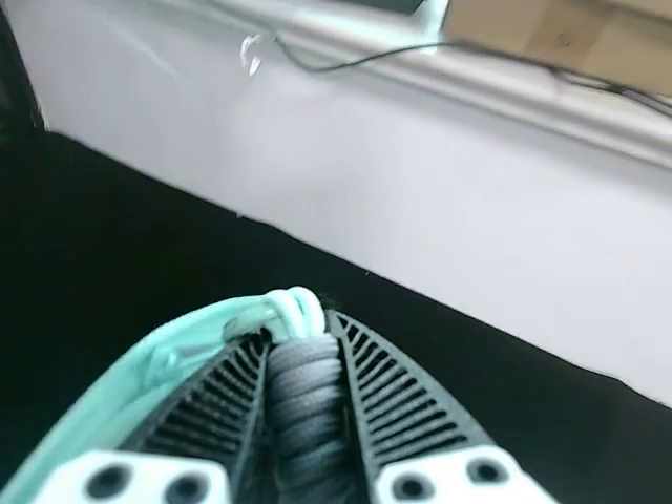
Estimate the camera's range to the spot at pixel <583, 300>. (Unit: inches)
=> 20.5 in
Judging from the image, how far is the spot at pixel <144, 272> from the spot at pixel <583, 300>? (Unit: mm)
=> 493 mm
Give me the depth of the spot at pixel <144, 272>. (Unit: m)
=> 0.544 m
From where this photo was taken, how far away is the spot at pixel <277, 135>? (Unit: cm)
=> 57.7 cm
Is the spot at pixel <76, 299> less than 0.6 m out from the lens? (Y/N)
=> Y
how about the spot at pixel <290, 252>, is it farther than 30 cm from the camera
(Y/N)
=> Y
